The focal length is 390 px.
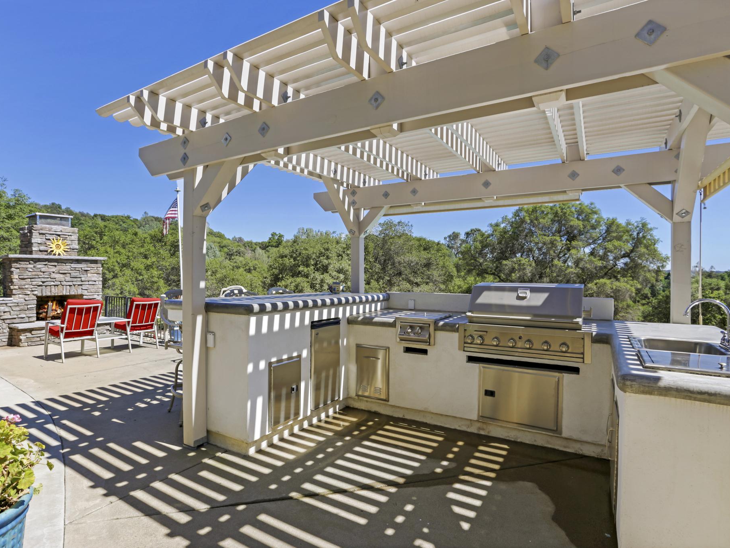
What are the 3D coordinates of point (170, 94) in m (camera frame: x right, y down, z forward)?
(-1.52, -1.39, 2.95)

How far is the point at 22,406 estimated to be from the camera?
3825mm

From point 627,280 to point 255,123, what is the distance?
14.9 m

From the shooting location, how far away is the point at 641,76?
191cm

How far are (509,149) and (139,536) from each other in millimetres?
4597

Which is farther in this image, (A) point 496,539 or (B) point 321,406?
(B) point 321,406

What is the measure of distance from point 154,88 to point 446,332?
10.2ft

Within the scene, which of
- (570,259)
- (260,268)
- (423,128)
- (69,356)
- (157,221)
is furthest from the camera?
(157,221)

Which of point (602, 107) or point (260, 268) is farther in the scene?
point (260, 268)

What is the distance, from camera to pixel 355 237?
5339 mm

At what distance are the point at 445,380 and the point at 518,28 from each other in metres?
2.75

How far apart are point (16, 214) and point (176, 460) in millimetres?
18178

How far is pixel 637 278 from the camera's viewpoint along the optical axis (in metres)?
14.0

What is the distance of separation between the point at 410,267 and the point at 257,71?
1502 cm

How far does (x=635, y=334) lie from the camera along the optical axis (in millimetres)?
2991

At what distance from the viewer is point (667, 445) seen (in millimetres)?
1761

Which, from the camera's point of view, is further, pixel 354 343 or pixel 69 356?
pixel 69 356

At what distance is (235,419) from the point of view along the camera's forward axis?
9.92 ft

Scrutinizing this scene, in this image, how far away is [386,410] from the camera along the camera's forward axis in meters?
3.95

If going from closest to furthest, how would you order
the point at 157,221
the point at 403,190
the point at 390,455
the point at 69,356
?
1. the point at 390,455
2. the point at 403,190
3. the point at 69,356
4. the point at 157,221

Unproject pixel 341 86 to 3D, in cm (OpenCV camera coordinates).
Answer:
(-14, -114, 236)

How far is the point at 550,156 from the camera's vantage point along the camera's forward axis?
14.8 ft

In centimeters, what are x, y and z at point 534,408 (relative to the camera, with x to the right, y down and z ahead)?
(139, 111, 323)
